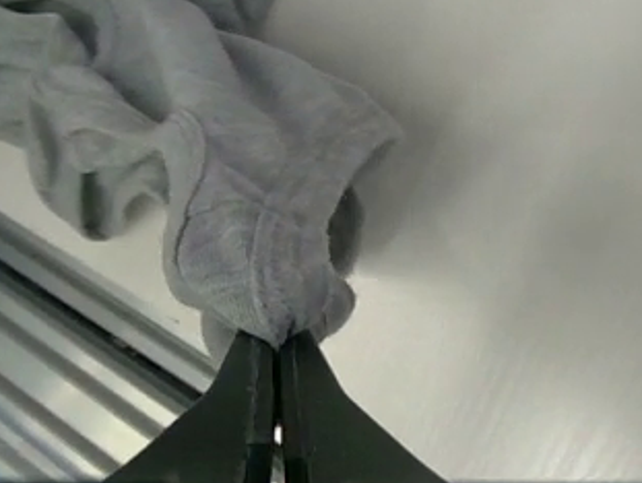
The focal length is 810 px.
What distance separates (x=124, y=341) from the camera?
409 mm

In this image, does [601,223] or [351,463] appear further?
[601,223]

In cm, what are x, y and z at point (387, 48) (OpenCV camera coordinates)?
(2.9, -8.4, 35.5)

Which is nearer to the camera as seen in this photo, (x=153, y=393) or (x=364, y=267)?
(x=364, y=267)

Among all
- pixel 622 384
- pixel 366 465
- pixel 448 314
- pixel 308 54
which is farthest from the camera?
pixel 308 54

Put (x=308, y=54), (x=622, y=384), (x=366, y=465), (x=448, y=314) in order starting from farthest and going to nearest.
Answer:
(x=308, y=54), (x=448, y=314), (x=622, y=384), (x=366, y=465)

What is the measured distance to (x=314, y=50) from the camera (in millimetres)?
369

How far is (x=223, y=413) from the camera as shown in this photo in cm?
10.0

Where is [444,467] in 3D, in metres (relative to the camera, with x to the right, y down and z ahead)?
(0.051, 0.094, 0.337)

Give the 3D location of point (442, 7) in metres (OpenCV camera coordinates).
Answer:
(0.052, -0.100, 0.346)

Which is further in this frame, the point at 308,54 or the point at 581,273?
the point at 308,54

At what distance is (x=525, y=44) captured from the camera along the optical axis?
332 mm

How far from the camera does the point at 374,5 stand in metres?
0.36

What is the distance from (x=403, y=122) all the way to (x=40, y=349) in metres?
0.23

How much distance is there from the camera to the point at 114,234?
403 mm

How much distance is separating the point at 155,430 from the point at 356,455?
0.33m

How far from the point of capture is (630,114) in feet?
1.03

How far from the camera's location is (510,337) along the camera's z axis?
1.080ft

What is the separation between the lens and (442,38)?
346 mm

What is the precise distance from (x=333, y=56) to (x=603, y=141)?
0.12 metres

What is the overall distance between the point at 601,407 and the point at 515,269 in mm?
62

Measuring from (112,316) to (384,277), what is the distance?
0.488 ft

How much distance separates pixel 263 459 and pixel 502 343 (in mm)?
255
